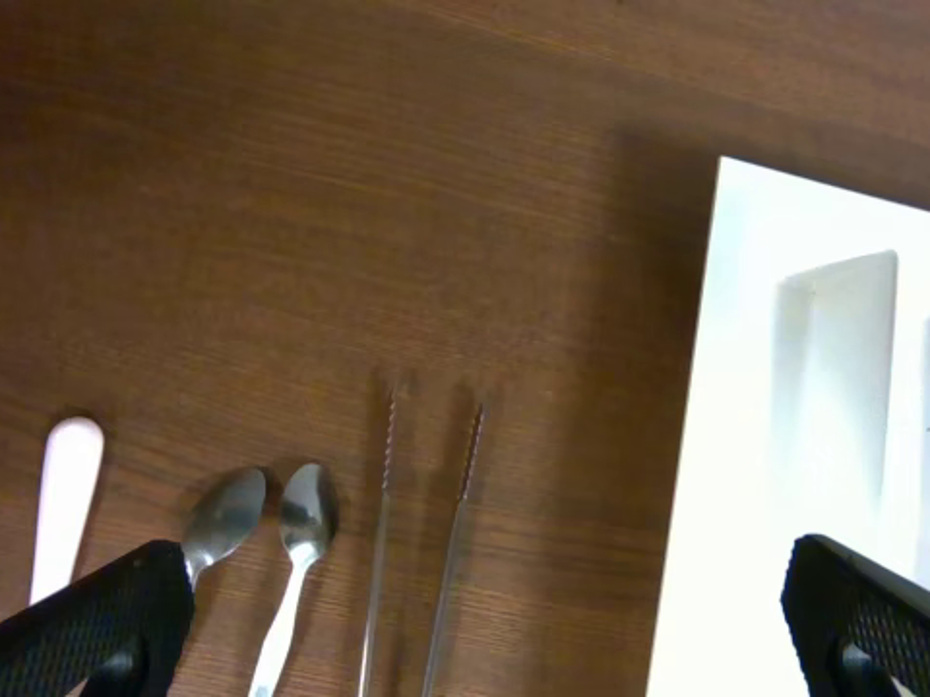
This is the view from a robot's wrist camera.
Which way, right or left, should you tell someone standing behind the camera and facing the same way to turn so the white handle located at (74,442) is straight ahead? left
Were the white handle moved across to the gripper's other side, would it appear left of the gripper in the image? no
